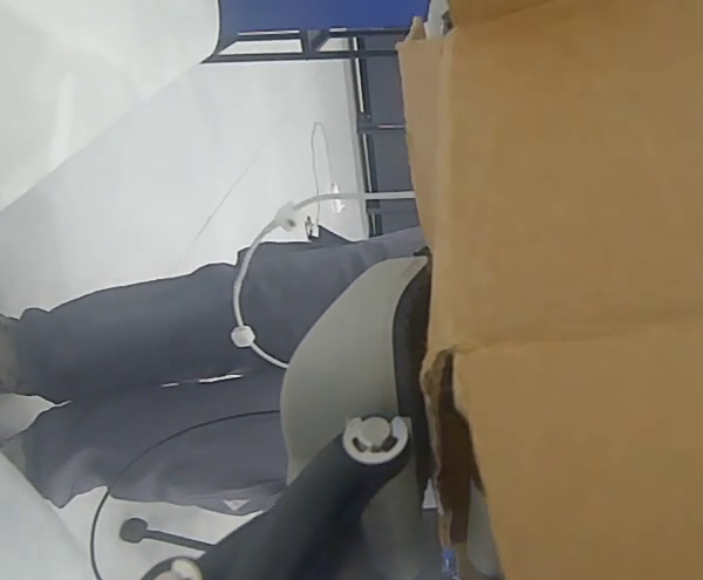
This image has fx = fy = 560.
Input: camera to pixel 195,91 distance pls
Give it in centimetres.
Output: I'd estimate 202.2 cm.
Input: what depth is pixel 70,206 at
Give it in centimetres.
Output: 139.3 cm.
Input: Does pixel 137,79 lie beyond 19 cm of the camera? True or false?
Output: True
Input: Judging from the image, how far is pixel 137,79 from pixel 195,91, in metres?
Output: The distance is about 1.755 m.
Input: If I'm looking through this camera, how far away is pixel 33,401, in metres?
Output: Depth: 1.175 m.
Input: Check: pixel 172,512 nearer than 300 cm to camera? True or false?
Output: True
